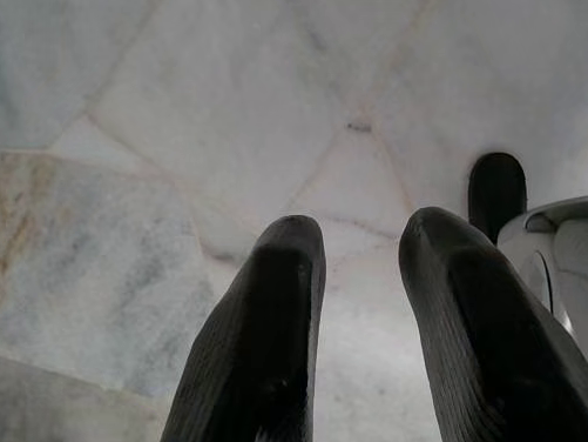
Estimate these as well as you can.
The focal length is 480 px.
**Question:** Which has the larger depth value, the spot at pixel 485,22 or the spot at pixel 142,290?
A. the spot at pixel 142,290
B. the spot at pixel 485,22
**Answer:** A. the spot at pixel 142,290

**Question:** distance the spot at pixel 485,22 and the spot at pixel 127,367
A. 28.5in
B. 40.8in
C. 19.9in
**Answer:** A. 28.5in

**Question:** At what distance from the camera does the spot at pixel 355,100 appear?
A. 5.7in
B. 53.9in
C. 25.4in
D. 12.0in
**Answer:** C. 25.4in

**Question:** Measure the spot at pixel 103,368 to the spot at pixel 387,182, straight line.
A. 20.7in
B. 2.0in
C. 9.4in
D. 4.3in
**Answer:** A. 20.7in

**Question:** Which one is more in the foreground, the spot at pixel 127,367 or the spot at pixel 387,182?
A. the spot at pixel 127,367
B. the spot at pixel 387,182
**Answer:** B. the spot at pixel 387,182

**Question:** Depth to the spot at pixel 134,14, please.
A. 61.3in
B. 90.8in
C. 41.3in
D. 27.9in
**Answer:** D. 27.9in

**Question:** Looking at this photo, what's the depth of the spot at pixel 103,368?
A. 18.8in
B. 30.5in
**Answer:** B. 30.5in

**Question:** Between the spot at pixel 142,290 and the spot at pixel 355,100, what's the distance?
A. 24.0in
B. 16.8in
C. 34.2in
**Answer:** B. 16.8in

